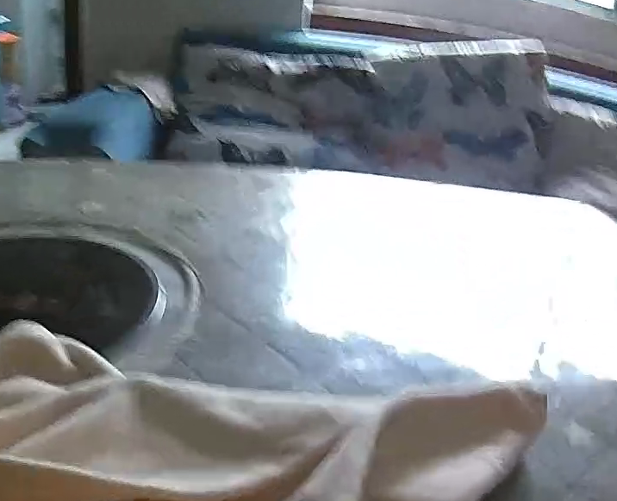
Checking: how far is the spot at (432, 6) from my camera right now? roughly 257.1 cm
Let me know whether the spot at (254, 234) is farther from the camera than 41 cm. yes
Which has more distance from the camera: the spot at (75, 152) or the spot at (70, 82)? the spot at (70, 82)
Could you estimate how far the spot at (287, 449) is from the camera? roughly 26.9 cm
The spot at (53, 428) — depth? roughly 26.2 cm
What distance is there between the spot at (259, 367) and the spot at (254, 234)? roughly 20.1 cm
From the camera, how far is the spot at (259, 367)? roughly 36.6 cm
